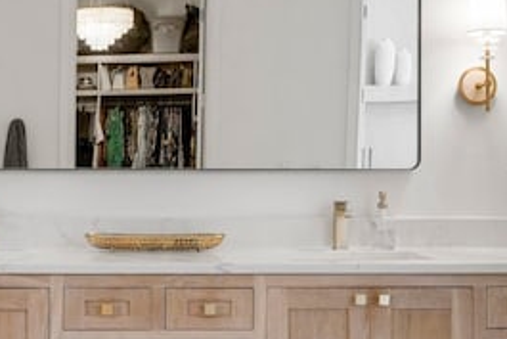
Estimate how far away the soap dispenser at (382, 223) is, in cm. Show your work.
Endpoints: (381, 191), (385, 248)
Real size ≈ 19.0 cm
Size in the image = √((385 - 381)² + (248 - 191)²) = 57 px
Focal length ≈ 830 px
Depth = focal length · real size / size in the image = 830 · 19.0 / 57 = 276.7 cm
